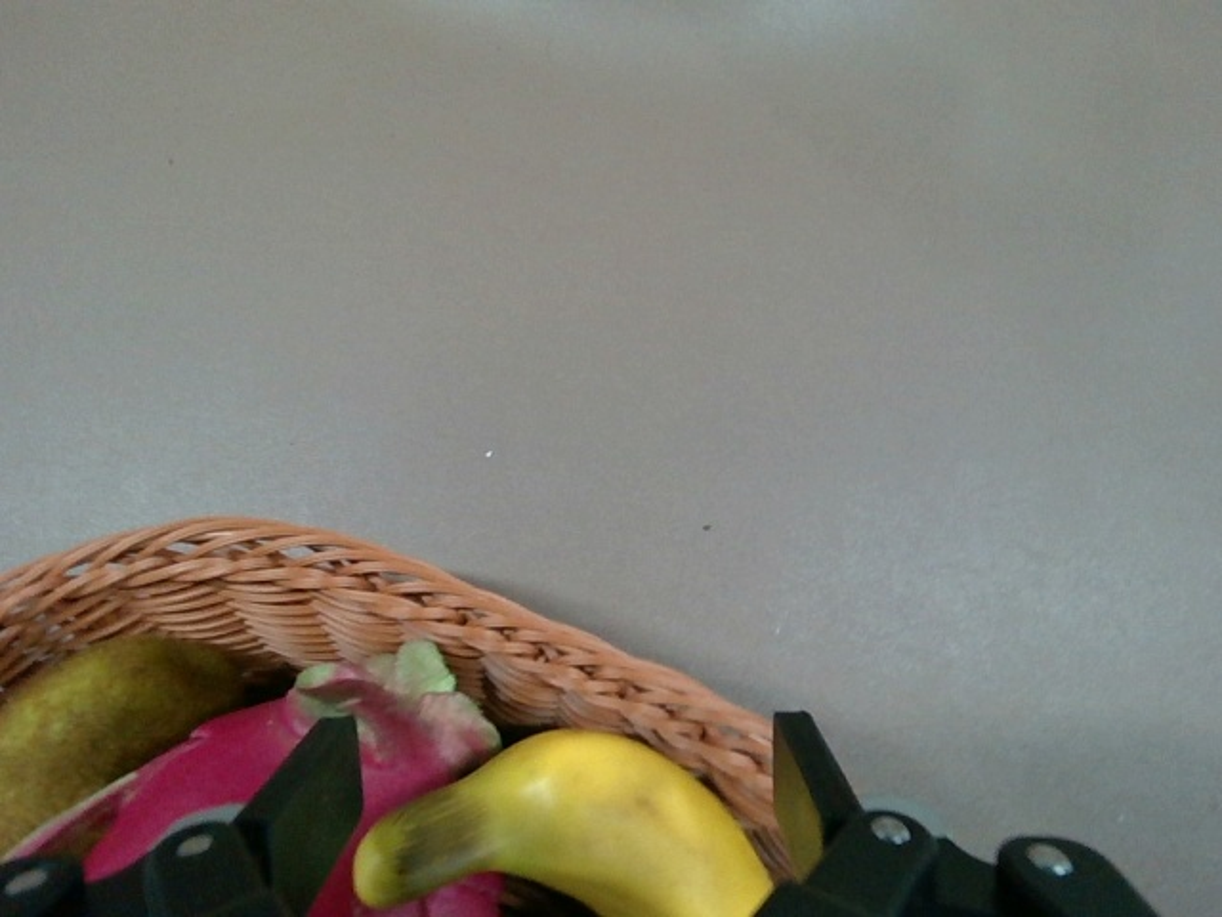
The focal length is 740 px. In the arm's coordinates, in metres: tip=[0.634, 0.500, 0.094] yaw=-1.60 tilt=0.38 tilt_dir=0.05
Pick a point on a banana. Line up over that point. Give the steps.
Banana: at (573, 824)
Spot straight below the gripper: (573, 723)
Offset right in the image ~ 0.001 m
Offset up in the image ~ -0.021 m
Image right, in the arm's axes = (cos(yaw), sin(yaw)) = (cos(-1.60), sin(-1.60)) = (-0.029, -1.000)
Image up, in the arm's axes = (-sin(yaw), cos(yaw)) = (1.000, -0.029)
Move = offset right * image right + offset up * image up = 0.001 * (-0.029, -1.000) + (-0.021) * (1.000, -0.029) = (-0.021, 0.000) m
Goal = tip + move = (0.634, 0.500) + (-0.021, 0.000) = (0.613, 0.500) m
Distance to move = sqrt((-0.021)**2 + 0.000**2) = 0.021 m
Lined up before moving (within 0.02 m)? 0.021 >= 0.02, so no
